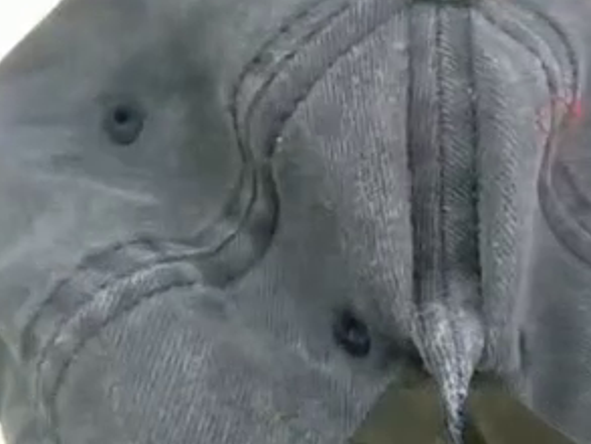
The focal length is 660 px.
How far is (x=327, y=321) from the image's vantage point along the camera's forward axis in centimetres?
11.0

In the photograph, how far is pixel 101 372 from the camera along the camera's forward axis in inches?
4.52

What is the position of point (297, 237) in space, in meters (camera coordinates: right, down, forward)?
(0.001, 0.003, 0.115)

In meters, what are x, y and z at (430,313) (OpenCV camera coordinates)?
(0.022, 0.015, 0.102)

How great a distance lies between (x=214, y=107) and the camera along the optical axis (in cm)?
12.8

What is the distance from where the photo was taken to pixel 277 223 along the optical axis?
0.12 meters

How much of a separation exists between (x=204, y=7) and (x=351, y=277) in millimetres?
63

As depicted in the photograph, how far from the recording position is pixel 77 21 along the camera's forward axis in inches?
5.81

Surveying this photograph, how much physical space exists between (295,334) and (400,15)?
60mm

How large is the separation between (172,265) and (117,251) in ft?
0.04

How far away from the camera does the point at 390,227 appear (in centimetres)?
10.5

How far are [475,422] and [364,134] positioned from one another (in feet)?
0.17

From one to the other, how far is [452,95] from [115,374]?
75 mm

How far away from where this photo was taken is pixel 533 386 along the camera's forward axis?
0.349 feet

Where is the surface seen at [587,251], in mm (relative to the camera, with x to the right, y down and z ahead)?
(53, 5, 113)

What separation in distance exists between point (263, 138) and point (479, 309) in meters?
0.05

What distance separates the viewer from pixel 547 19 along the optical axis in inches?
4.99

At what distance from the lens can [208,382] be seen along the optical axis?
0.11m

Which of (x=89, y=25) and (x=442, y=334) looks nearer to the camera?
(x=442, y=334)
